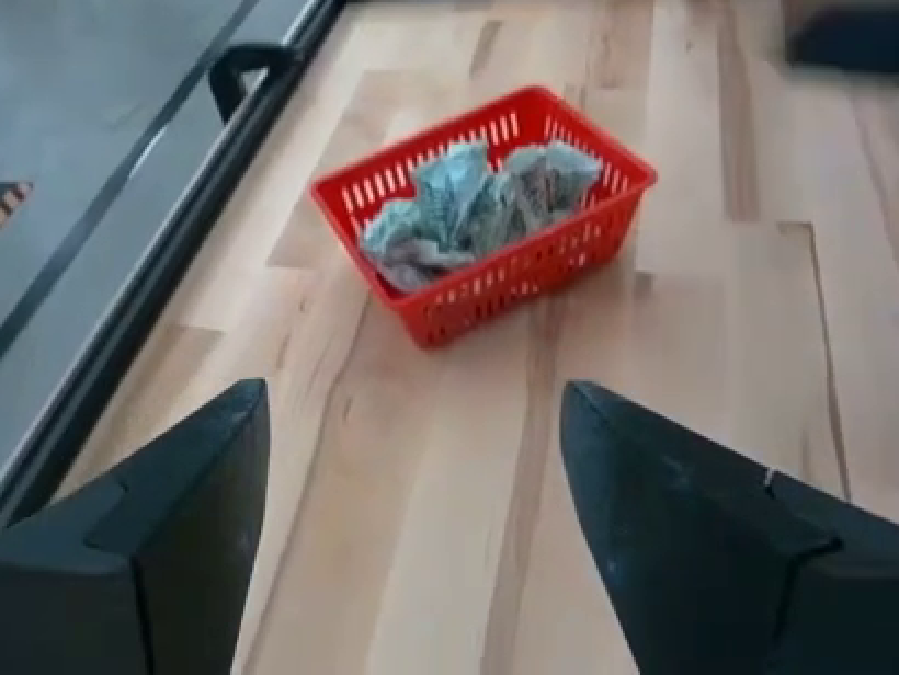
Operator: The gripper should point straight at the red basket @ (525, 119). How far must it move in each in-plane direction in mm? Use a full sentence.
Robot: Pointing the fingers straight at the red basket calls for a shift of 92 millimetres to the right and 5 millimetres up.
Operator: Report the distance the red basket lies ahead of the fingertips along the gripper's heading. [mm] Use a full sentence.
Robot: The approach-axis offset between the TCP and the red basket is 338 millimetres.
